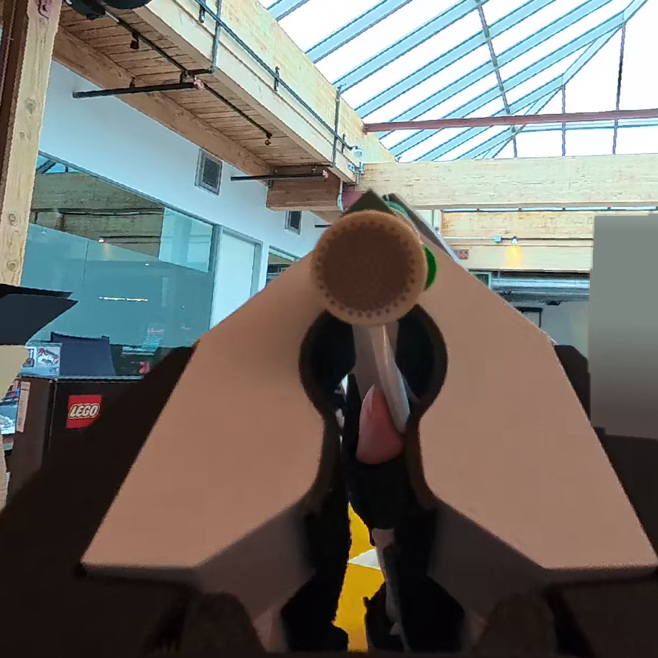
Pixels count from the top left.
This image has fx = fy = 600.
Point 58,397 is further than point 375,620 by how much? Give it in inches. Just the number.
11.0
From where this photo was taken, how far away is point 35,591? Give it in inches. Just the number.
2.7
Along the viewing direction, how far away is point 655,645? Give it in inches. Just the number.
2.2
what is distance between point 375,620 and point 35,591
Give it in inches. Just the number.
5.8
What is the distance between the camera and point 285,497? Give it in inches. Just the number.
2.9
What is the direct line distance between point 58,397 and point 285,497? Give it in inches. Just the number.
17.4
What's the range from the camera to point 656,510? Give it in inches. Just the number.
2.7
